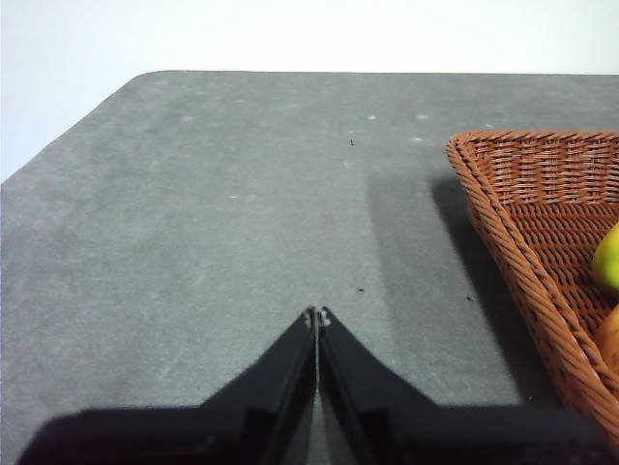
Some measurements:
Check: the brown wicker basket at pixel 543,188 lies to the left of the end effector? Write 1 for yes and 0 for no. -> 0
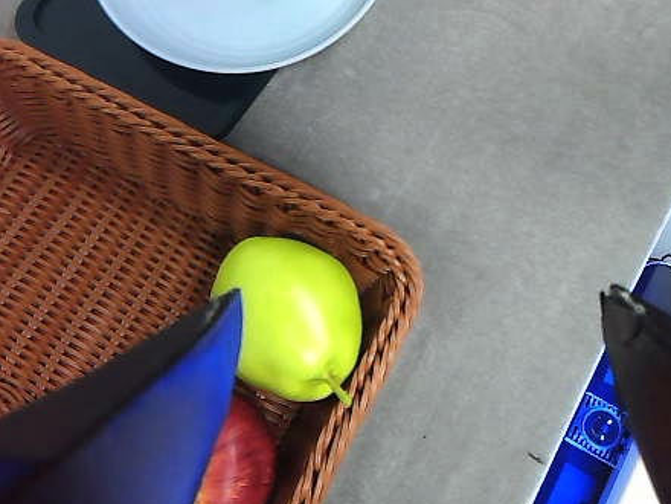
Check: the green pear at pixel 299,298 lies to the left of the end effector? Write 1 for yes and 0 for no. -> 1
